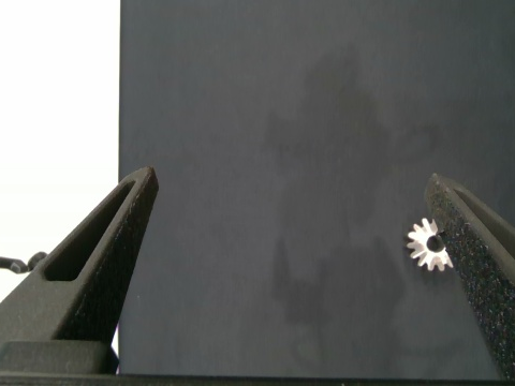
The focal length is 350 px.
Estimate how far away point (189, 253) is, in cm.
41.3
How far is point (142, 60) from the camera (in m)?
0.47
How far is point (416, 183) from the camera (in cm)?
36.2
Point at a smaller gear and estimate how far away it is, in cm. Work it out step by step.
Pixel: (428, 248)
Opposite edges: (416, 224), (434, 266)
Size in the image = √((434 - 416)² + (266 - 224)²) = 46 px
Physical size ≈ 4.3 cm
Depth = focal length × physical size / size in the image = 350 × 4.3 / 46 = 32.7 cm
